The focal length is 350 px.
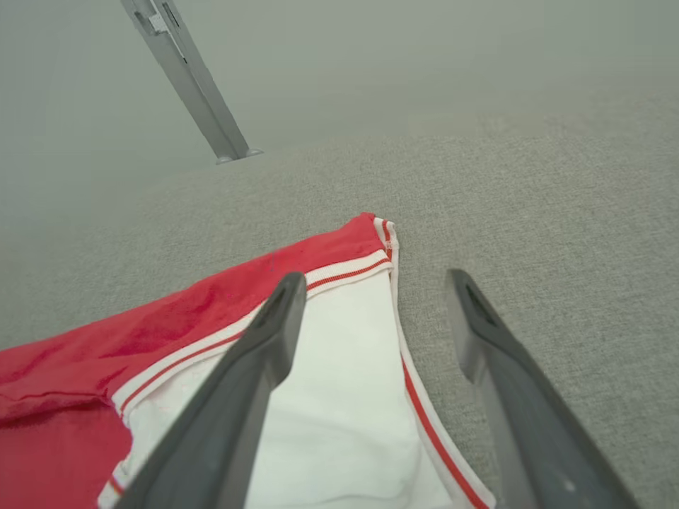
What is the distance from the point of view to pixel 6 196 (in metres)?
0.81

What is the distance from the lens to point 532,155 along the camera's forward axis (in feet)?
0.84

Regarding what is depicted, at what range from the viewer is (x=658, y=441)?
0.13 metres

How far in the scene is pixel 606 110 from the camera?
0.909 ft

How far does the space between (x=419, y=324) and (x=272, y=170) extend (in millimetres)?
239

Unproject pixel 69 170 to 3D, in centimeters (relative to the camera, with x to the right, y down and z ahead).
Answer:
(-57.0, -17.8, 76.2)

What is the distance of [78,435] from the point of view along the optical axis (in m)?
0.20

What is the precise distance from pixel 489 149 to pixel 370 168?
99mm

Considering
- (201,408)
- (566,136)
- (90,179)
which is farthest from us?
(90,179)

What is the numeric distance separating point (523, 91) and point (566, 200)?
188 mm

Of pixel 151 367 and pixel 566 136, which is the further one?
pixel 566 136

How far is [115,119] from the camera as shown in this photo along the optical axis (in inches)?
26.82

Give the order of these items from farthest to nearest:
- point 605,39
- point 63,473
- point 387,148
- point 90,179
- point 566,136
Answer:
point 90,179, point 605,39, point 387,148, point 566,136, point 63,473

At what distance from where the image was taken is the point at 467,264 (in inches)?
7.96

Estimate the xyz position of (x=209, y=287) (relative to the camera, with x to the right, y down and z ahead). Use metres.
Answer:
(-0.077, 0.020, 0.214)

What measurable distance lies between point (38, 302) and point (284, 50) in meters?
0.50

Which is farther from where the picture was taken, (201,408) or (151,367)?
(151,367)

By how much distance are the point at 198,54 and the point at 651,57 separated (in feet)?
2.57

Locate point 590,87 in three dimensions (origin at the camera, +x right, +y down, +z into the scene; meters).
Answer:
(0.243, -0.162, 0.314)

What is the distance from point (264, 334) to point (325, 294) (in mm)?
110

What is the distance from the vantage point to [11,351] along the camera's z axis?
246mm

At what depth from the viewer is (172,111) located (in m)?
0.67

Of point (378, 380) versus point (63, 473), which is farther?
point (63, 473)
